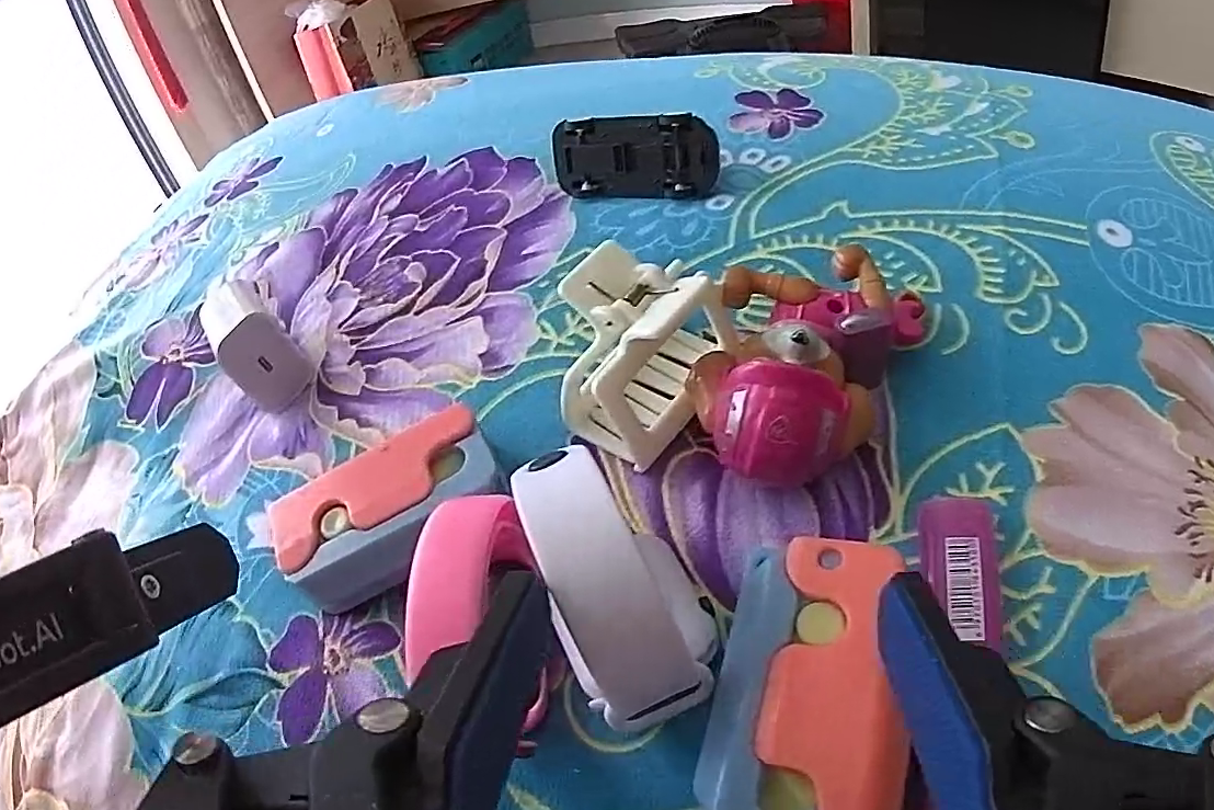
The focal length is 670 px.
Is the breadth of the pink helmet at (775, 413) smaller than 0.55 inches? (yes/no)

No

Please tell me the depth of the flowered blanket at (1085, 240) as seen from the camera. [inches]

About 8.5 inches.

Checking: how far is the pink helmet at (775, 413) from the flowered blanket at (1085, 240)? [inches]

Best guess: 6.0 inches.

